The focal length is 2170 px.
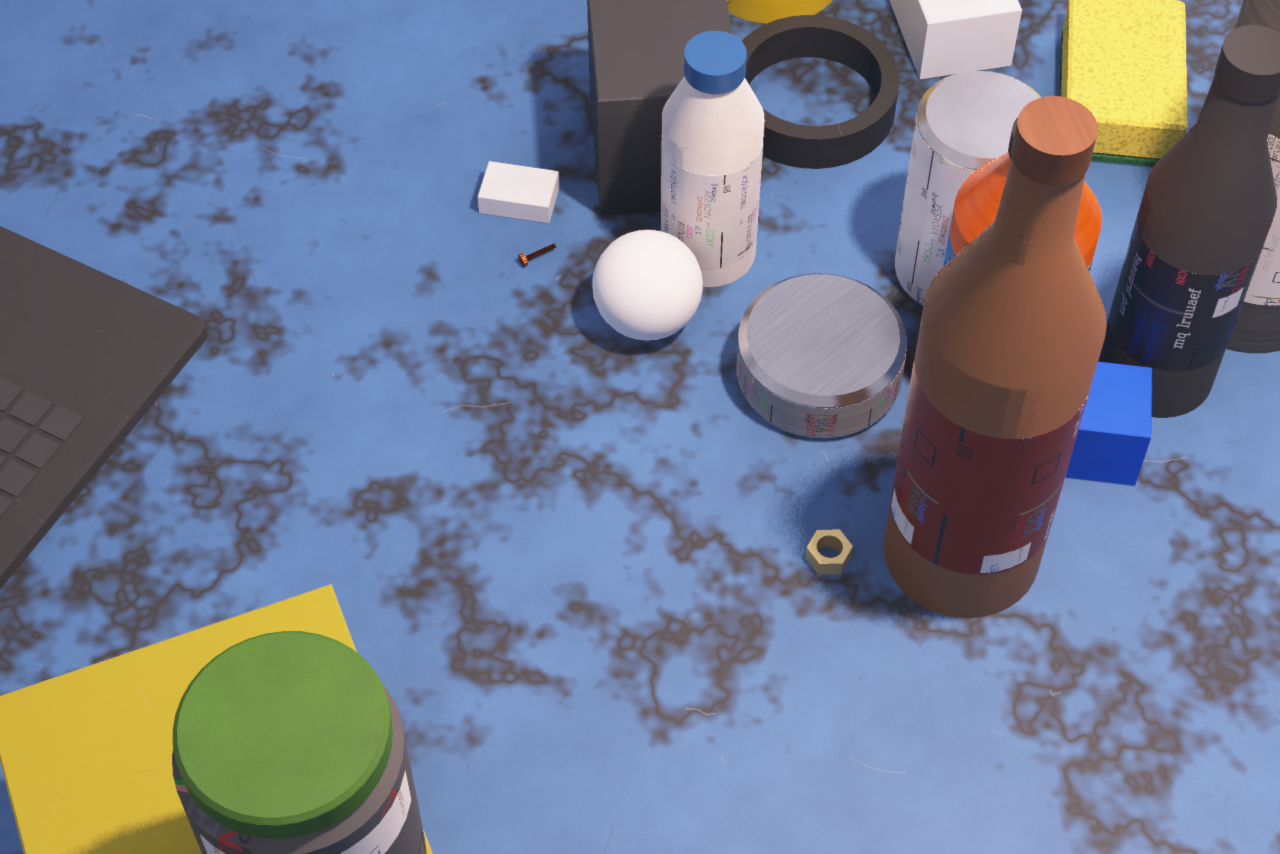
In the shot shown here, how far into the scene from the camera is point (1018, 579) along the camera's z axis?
3.347ft

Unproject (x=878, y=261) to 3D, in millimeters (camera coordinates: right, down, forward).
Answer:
(128, -89, 1163)

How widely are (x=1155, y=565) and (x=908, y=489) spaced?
0.15 metres

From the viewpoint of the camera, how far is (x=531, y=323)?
113.9 centimetres

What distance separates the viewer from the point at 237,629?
0.93 meters

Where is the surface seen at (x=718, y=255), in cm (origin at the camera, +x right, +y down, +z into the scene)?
(4.1, -8.9, 113.2)

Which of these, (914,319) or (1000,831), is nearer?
(1000,831)

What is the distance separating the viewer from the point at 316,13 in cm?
127.1

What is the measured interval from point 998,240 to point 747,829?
0.967ft

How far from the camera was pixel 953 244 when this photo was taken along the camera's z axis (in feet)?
3.36

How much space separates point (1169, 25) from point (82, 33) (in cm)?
62.2

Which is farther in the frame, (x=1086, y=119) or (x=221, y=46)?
(x=221, y=46)

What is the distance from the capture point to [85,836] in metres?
0.87

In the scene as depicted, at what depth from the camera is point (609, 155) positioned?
1.14 m

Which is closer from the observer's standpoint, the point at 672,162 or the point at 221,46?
the point at 672,162

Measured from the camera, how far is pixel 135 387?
3.612 feet

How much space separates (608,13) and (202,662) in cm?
42.4
